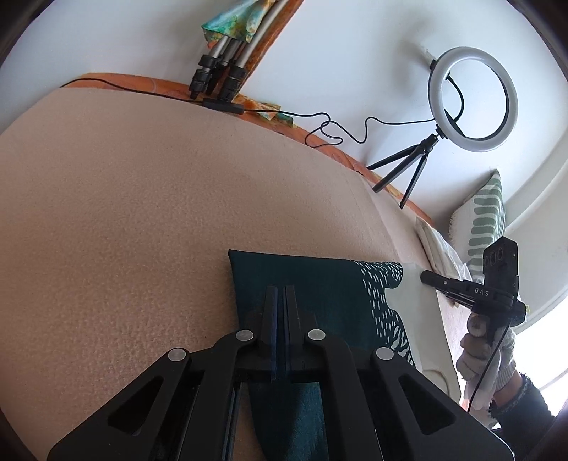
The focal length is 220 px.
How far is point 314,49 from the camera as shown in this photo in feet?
0.922

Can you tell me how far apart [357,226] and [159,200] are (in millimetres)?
240

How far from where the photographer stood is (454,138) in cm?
33.0

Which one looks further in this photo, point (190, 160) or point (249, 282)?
point (190, 160)

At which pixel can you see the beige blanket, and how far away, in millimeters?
(124,213), 128 millimeters

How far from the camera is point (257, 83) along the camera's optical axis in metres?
0.330

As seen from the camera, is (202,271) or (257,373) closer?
(257,373)

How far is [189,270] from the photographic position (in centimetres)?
13.3

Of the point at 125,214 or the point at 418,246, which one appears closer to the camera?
the point at 125,214

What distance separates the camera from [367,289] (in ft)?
0.543

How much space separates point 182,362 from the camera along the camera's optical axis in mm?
60

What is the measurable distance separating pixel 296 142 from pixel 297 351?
33.7 centimetres

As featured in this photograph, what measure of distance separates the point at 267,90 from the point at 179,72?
0.558 ft

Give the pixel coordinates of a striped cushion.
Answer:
(486, 216)

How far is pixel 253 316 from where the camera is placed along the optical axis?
92 mm

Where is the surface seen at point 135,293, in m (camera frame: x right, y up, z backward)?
(-0.085, -0.034, -0.105)

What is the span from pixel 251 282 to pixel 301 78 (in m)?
0.380

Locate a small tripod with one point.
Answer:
[472, 99]

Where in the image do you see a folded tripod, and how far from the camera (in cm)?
(234, 74), 26.4 cm

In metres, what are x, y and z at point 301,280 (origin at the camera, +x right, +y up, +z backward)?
(0.015, -0.031, -0.150)

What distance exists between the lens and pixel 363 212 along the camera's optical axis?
32.3cm
